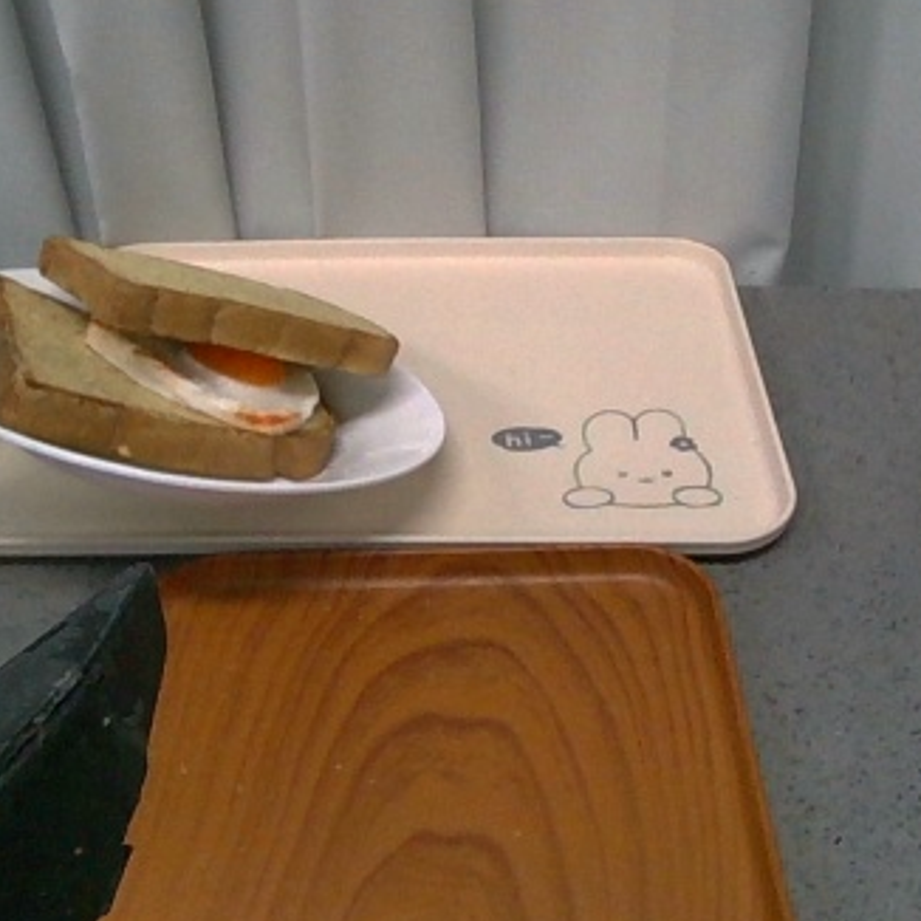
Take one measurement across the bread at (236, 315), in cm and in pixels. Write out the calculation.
Real size ≈ 14.9 cm
Edges: (45, 273), (398, 351)
Size in the image = sqrt((398 - 45)^2 + (351 - 273)^2) = 362 px
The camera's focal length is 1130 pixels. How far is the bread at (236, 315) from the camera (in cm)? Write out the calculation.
Depth = focal length * real size / size in the image = 1130 * 14.9 / 362 = 46.5 cm
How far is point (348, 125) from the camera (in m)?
0.62
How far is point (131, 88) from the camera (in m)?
0.61
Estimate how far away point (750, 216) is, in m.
0.65
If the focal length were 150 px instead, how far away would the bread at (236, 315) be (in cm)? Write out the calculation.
Depth = focal length * real size / size in the image = 150 * 14.9 / 362 = 6.2 cm
